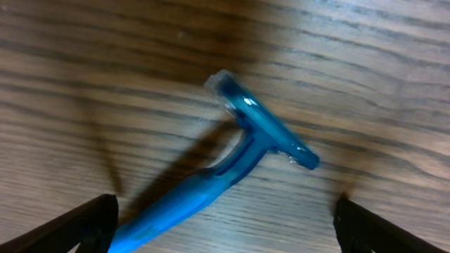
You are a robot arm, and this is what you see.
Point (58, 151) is 0.000 meters above the work surface.
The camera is 0.070 meters above the work surface.
